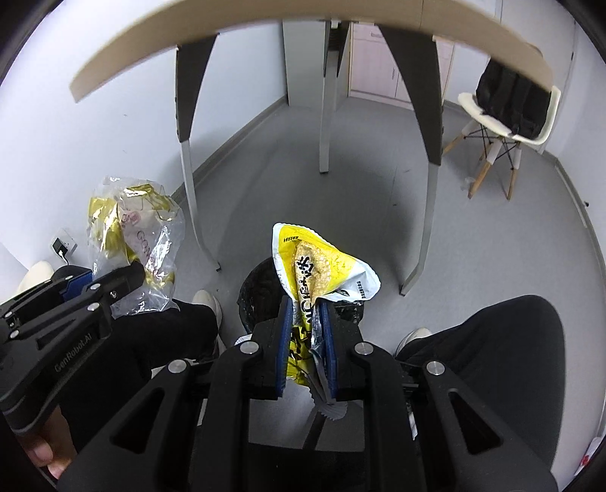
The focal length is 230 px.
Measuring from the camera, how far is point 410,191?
1013mm

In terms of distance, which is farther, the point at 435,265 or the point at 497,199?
the point at 497,199

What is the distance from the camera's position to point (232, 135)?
1.231 metres

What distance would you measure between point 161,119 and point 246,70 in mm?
658

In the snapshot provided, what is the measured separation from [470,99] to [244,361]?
136.2 cm

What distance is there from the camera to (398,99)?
5.027 feet

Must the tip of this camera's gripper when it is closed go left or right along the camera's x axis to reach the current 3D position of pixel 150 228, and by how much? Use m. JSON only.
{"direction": "left", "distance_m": 0.106}

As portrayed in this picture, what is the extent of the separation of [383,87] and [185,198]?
167.9 centimetres

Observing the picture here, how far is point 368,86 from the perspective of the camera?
155.2 centimetres

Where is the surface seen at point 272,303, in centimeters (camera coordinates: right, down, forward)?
(-9.8, 15.7, 62.7)

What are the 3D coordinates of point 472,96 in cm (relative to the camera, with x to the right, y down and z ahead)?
(86.2, -79.2, 80.3)

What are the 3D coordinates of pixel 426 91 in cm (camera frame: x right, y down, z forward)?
(16.9, -22.2, 24.7)

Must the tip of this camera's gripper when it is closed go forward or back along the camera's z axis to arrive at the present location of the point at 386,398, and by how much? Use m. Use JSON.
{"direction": "back", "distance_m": 0.078}

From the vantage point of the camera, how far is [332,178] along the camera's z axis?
3.499ft

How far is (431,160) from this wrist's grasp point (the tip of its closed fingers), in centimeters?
34.0

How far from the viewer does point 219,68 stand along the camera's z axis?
0.871m

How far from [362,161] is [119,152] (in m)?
1.127

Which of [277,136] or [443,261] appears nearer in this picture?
[443,261]

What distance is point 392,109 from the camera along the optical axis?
5.105 feet

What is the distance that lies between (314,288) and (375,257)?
29.38 inches

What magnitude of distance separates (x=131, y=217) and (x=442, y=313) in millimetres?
849

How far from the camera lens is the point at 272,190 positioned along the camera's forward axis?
1.034 meters

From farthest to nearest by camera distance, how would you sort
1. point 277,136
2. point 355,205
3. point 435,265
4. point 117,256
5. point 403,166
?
point 277,136 → point 403,166 → point 355,205 → point 435,265 → point 117,256

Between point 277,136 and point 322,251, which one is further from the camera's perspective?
point 277,136

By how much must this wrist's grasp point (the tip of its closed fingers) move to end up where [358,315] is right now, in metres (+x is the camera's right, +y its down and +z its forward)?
(0.101, 0.102, 0.325)

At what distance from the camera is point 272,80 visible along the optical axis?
1.329 metres

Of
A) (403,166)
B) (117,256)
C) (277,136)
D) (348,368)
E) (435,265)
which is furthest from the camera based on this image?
(277,136)
